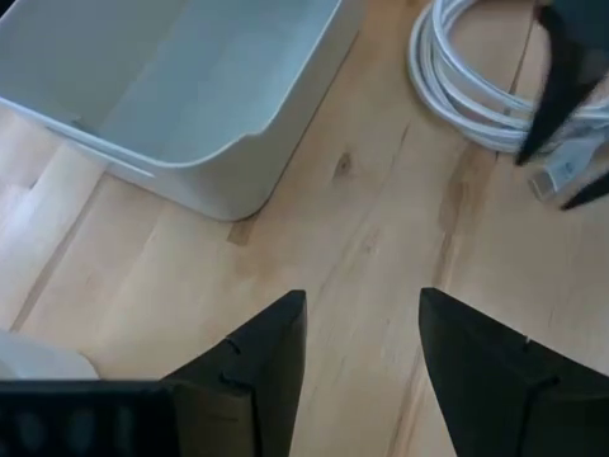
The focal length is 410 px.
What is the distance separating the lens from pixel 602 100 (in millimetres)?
232

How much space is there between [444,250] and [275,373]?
17.1 cm

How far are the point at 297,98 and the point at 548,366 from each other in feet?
0.60

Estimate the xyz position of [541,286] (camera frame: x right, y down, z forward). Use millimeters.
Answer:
(125, 31, 211)

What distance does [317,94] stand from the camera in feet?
0.83

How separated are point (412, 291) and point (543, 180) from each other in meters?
0.10

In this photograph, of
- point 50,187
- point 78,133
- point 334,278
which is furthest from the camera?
point 50,187

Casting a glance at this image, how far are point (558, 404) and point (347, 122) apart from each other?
0.23 metres

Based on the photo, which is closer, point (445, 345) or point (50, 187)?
point (445, 345)

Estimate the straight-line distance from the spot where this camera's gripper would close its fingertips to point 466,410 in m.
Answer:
0.04

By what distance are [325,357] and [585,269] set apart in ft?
0.48

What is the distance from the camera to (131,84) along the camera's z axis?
281 mm

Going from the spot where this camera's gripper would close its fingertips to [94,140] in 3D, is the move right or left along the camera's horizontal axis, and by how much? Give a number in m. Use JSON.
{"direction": "left", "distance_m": 0.102}

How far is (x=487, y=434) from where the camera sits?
68mm

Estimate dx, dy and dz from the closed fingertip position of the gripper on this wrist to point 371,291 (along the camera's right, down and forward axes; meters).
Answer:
(0.021, 0.014, 0.111)

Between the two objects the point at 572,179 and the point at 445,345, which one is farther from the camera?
the point at 572,179

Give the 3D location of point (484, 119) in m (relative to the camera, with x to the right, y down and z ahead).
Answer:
(0.110, -0.067, 0.247)

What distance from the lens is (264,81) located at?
0.27 m

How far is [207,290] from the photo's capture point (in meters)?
0.23

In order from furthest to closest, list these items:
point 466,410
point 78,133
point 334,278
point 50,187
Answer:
point 50,187
point 334,278
point 78,133
point 466,410

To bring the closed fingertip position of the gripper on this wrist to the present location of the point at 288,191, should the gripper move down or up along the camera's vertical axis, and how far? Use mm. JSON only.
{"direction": "up", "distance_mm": 42}

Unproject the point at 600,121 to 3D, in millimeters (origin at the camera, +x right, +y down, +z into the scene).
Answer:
(165, -60, 220)

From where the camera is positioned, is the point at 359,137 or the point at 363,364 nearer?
the point at 363,364

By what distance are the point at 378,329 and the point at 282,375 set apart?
0.14 metres

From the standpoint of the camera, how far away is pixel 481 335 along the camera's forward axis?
74mm

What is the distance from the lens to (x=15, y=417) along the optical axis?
3.7 cm

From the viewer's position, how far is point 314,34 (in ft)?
0.93
